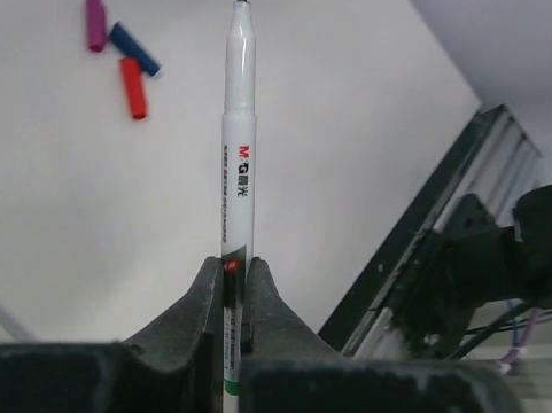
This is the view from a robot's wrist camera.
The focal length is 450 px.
[INFO] the purple cap near (95,22) observed depth: 11.8 inches
[INFO] the surface at (63,195)/the red cap near (133,88) farther from lens: the red cap near (133,88)
[INFO] range to the blue cap near (137,48): 12.2 inches
[INFO] depth of the held pen near (239,134): 4.9 inches
[INFO] the surface at (409,87) vs the surface at (15,70) depth delta: 9.5 inches
[INFO] closer to viewer the surface at (378,356) vs the pale grey table near (8,191): the pale grey table near (8,191)
[INFO] point-to-point distance the purple cap near (95,22)–the blue cap near (137,48): 1.2 inches
